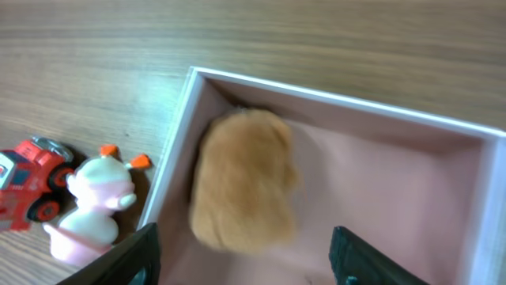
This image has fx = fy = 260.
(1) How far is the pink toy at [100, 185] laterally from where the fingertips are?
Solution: 145 millimeters to the left
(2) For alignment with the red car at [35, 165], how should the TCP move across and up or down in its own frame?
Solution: 224 millimeters to the left; 61 millimeters down
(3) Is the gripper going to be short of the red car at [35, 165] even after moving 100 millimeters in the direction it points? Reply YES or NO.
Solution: YES
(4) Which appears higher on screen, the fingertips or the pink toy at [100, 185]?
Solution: the pink toy at [100, 185]
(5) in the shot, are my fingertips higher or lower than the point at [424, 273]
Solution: higher
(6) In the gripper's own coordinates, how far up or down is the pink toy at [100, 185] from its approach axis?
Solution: 70 millimeters down
